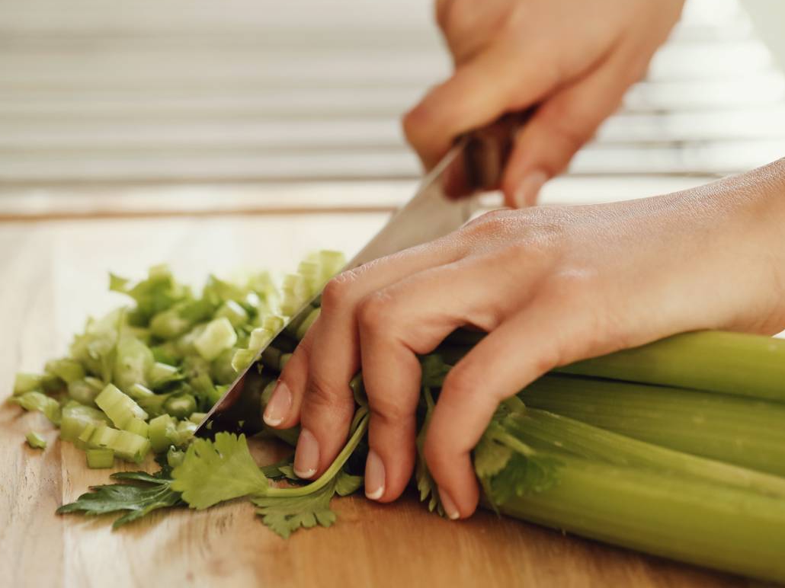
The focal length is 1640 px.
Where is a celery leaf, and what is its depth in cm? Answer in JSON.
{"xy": [218, 472], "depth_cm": 44.9}
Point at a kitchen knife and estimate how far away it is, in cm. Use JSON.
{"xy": [392, 238], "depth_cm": 54.8}
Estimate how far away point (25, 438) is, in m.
0.506
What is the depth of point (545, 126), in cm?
65.5
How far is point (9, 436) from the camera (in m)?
0.507
